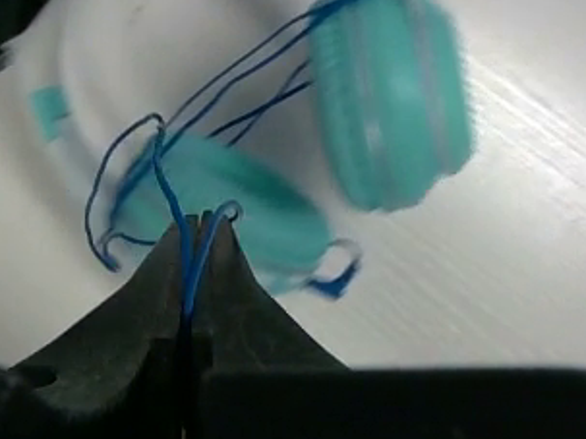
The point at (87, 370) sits 3.0 in from the camera.
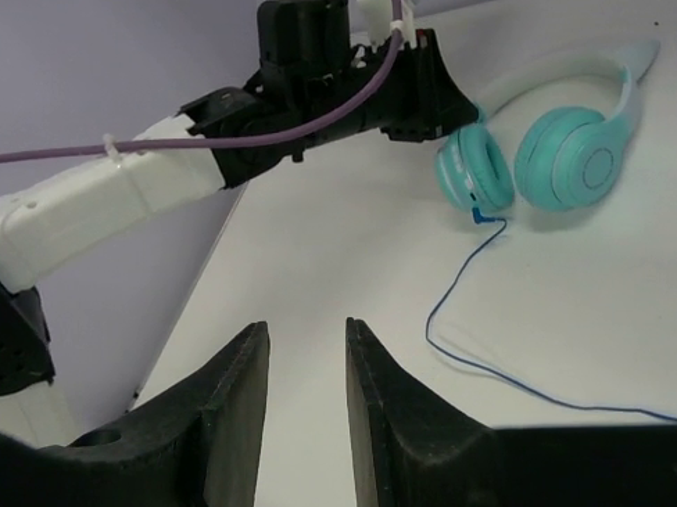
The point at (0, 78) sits 27.2 in from the camera.
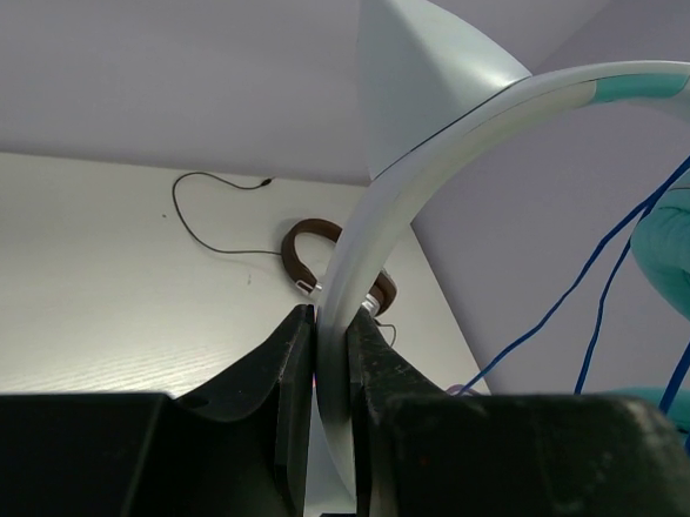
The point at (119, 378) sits 19.2 in from the camera.
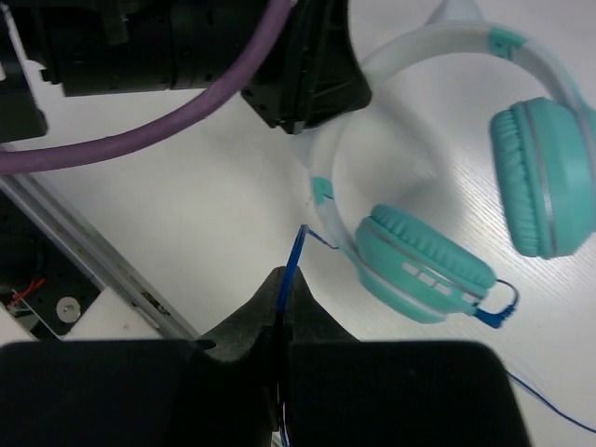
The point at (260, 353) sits 1.5 in from the camera.
